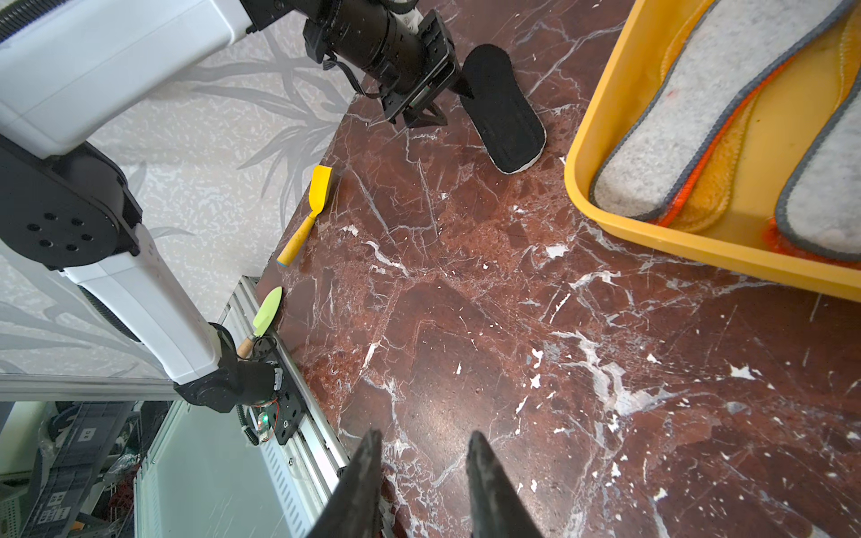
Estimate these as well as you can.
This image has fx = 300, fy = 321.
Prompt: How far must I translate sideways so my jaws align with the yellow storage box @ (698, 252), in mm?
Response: Right by 179mm.

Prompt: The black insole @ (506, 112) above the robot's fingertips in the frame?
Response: Yes.

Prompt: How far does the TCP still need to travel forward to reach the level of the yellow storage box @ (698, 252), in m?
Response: 0.120m.

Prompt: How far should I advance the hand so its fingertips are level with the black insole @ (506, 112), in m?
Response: 0.369m.

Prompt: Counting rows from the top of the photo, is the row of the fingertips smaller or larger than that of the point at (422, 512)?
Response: Smaller.

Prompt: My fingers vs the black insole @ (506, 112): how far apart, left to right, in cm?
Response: Right by 10.7cm.

